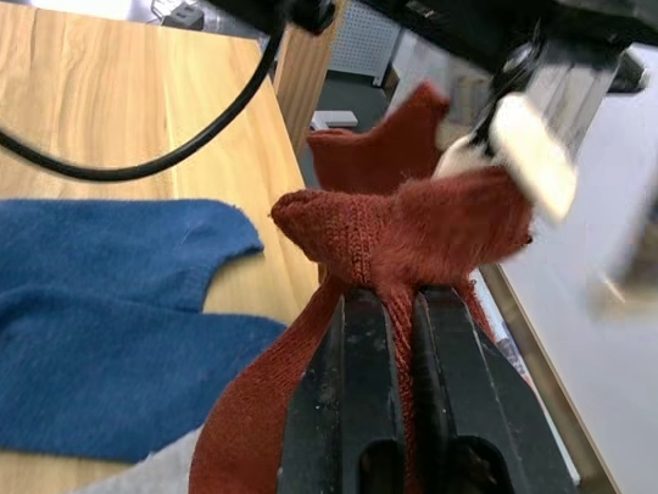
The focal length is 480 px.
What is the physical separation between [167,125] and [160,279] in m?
0.164

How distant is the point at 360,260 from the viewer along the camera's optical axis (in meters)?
0.092

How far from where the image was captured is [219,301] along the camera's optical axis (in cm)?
31.1

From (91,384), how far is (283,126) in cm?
28.4

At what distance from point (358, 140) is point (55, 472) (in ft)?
0.687

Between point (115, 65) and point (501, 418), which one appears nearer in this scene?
point (501, 418)

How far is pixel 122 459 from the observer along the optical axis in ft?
0.783

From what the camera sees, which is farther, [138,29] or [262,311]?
[138,29]

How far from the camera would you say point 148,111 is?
0.412 m

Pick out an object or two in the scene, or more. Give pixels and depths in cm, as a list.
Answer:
- rust red sock (413, 226): 9.4 cm

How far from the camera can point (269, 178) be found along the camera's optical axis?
0.399 meters

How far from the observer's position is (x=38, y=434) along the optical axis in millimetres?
235

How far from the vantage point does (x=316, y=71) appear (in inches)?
18.27

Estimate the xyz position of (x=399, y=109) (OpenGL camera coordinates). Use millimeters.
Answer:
(25, 48, -166)

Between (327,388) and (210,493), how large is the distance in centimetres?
6.3

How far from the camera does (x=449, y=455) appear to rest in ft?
0.200

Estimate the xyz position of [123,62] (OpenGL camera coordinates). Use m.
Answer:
(-0.189, 0.170, -0.446)
